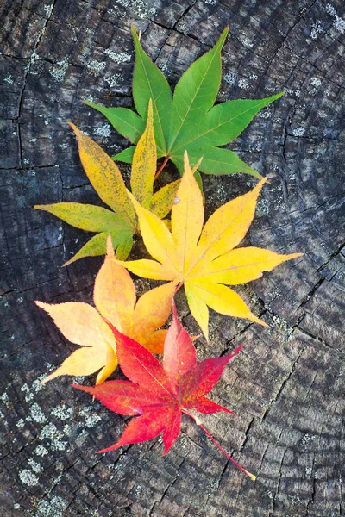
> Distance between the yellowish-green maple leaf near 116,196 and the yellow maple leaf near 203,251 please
4.3 cm.
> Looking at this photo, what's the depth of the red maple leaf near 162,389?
28.5 cm.
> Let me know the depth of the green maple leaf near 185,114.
29.9 cm.
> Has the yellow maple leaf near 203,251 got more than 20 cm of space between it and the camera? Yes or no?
Yes.
